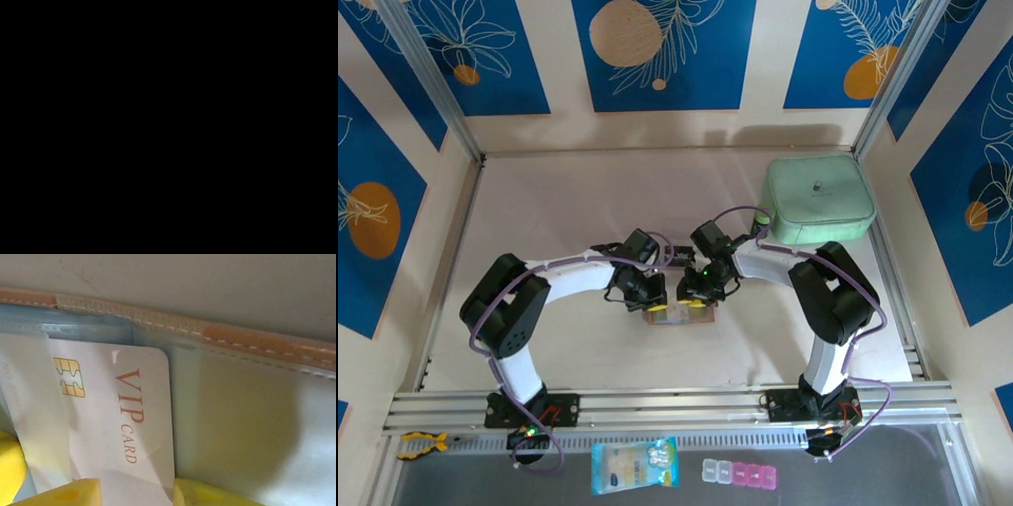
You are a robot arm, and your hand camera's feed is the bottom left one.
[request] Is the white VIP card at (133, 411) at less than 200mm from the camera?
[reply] Yep
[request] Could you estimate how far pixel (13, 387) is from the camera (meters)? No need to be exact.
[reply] About 0.09m
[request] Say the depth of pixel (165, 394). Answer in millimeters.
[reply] About 78mm
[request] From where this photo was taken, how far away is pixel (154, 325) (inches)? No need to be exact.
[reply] About 3in
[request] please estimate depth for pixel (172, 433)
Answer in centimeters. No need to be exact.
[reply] About 8cm
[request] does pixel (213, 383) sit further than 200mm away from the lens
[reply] Nope
